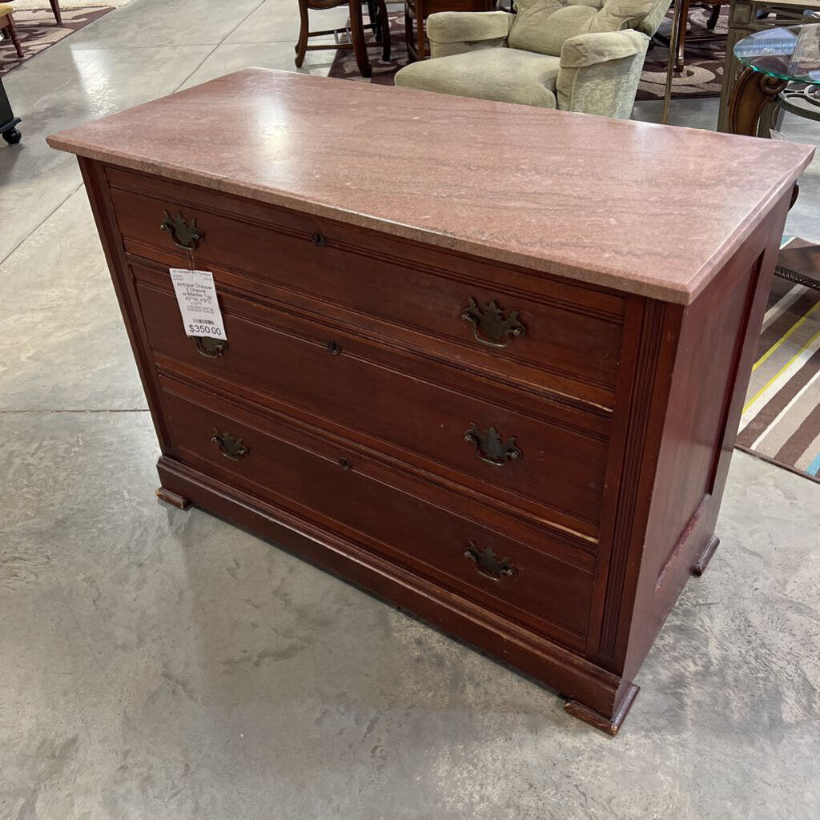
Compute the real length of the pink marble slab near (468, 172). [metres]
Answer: 1.06
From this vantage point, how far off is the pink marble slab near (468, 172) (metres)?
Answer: 1.81
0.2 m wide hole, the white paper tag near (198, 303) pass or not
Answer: Yes.
